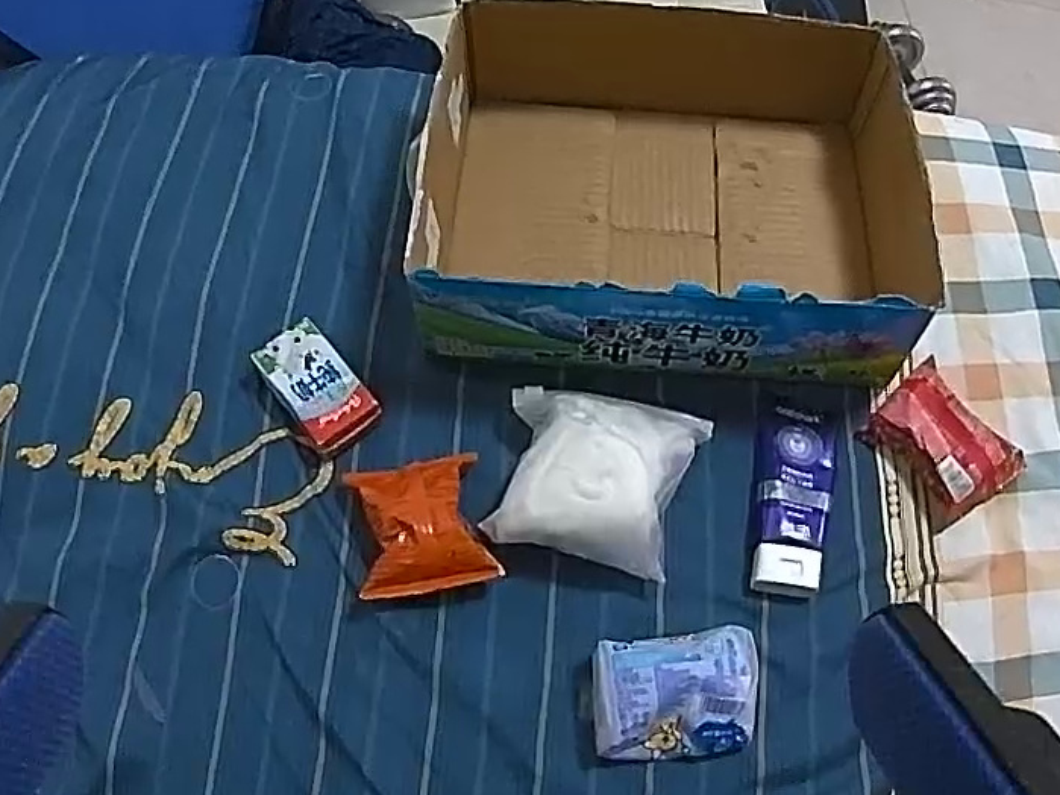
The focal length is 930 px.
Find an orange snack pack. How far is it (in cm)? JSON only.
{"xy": [411, 504], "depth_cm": 59.6}
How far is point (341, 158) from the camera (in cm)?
77.4
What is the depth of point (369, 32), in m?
1.256
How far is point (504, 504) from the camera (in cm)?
58.4
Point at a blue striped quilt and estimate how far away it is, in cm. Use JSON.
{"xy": [310, 777], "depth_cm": 53.5}
